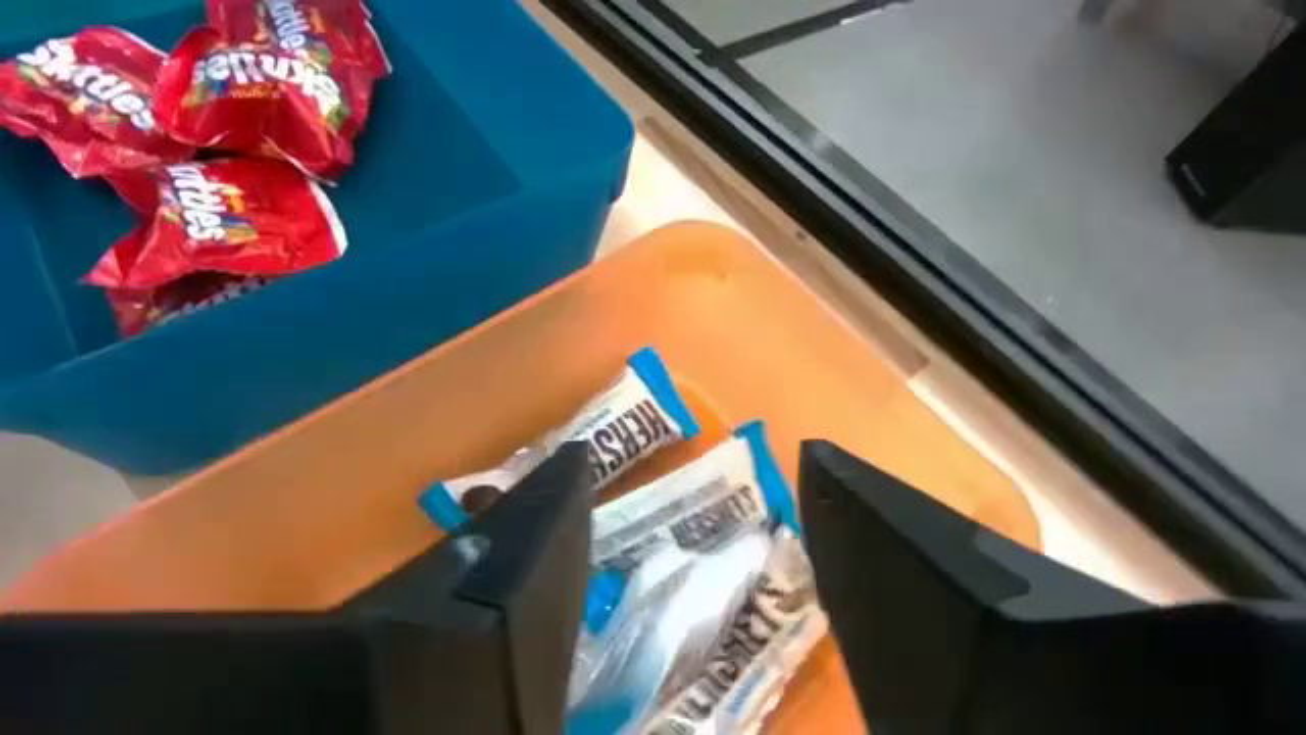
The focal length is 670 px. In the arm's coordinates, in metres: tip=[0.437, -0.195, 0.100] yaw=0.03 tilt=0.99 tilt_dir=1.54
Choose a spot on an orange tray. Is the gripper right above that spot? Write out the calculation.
Orange tray: pixel (858, 388)
Where the gripper would land: (658, 611)
Gap right in the image ≈ 0.051 m
Gap up in the image ≈ 0.053 m
Image right, in the arm's axes = (cos(yaw), sin(yaw)) = (cos(0.03), sin(0.03)) = (1.000, 0.030)
Image up, in the arm's axes = (-sin(yaw), cos(yaw)) = (-0.030, 1.000)
Move = gap right * image right + gap up * image up = 0.051 * (1.000, 0.030) + 0.053 * (-0.030, 1.000) = (0.049, 0.055) m
Target = tip + move = (0.437, -0.195) + (0.049, 0.055) = (0.486, -0.140) m
Distance to move = sqrt(0.049^2 + 0.055^2) = 0.074 m
Lined up (within 0.02 m)? 0.074 >= 0.02, so no
